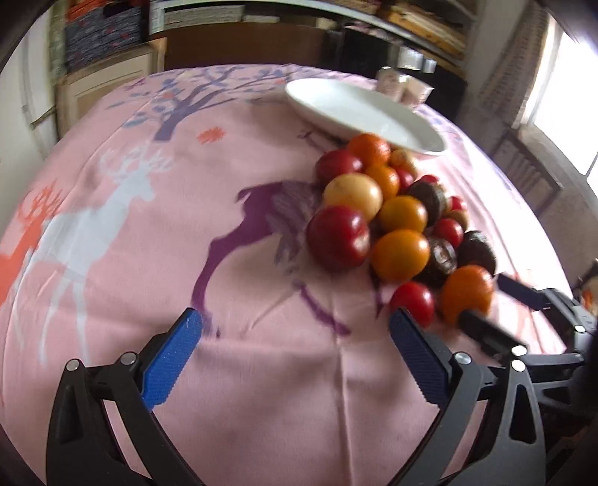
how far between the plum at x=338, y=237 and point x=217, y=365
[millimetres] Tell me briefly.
That's roughly 97 millimetres.
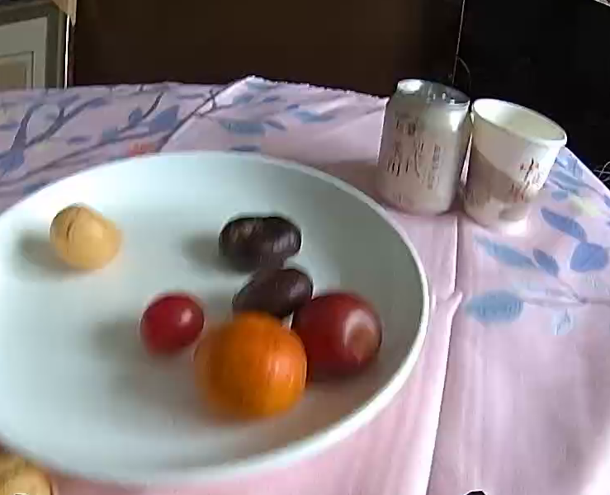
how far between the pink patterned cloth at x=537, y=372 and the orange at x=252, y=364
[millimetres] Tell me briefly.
That's roughly 162 millimetres.
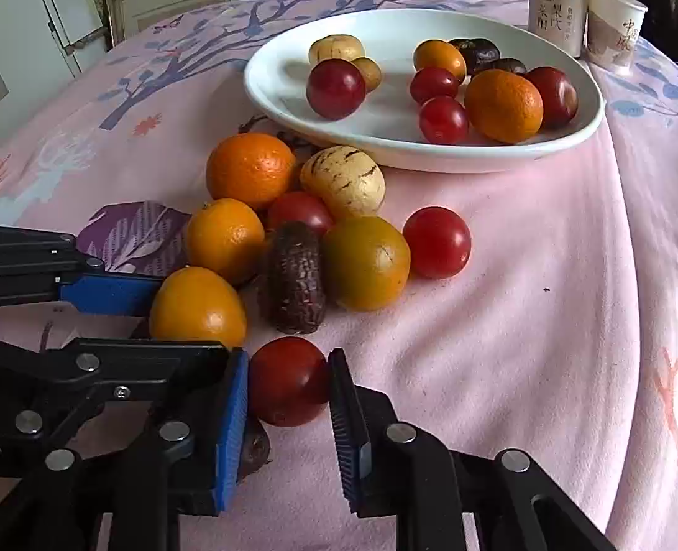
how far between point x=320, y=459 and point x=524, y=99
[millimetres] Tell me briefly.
That's roughly 196 millimetres.
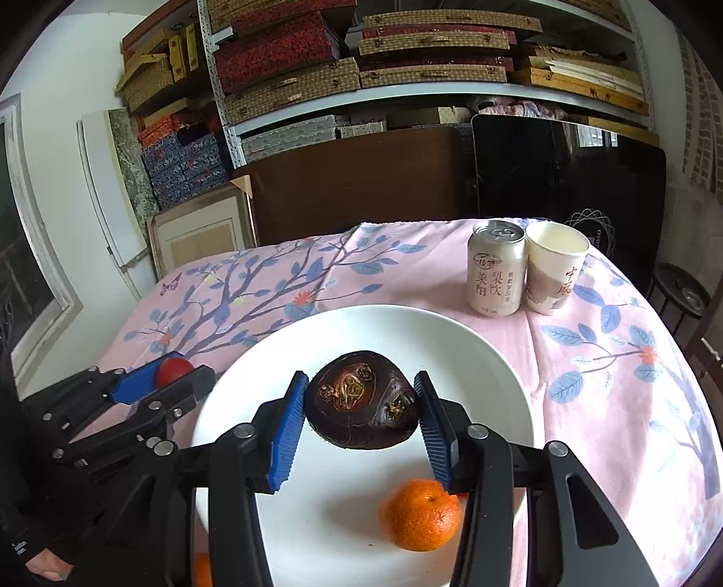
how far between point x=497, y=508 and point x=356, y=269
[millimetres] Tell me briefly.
That's roughly 367 millimetres.
